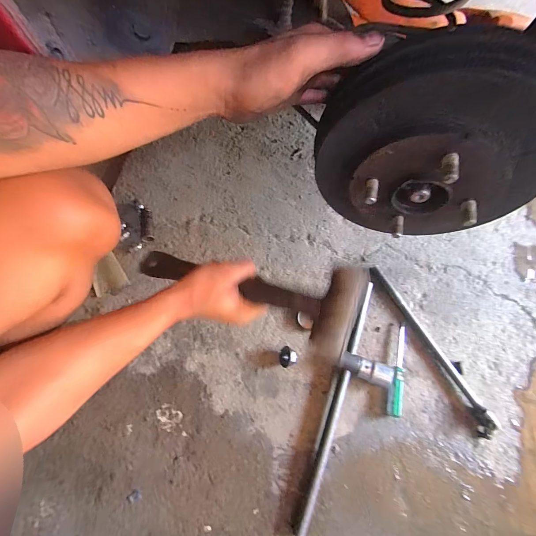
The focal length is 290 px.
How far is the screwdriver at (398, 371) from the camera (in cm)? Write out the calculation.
Opposite edges: (400, 325), (393, 417)
Physical size parallel to the image plane: about 18.4 cm
Size in the image = sqrt((400 - 393)^2 + (417 - 325)^2) = 92 px
Distance = focal length * physical size / size in the image = 290 * 18.4 / 92 = 58.0 cm
